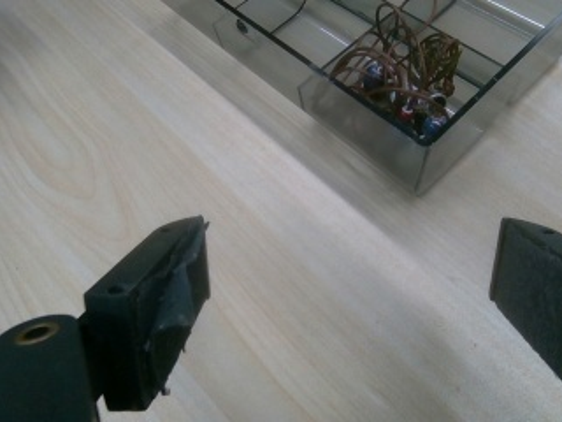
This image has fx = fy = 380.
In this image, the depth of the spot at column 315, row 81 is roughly 5.4 in.
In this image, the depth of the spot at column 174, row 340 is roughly 3.1 in.
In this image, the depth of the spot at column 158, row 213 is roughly 6.8 in.
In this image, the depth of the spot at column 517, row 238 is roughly 3.2 in.
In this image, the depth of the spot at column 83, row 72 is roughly 8.6 in.
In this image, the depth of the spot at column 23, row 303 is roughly 6.6 in.
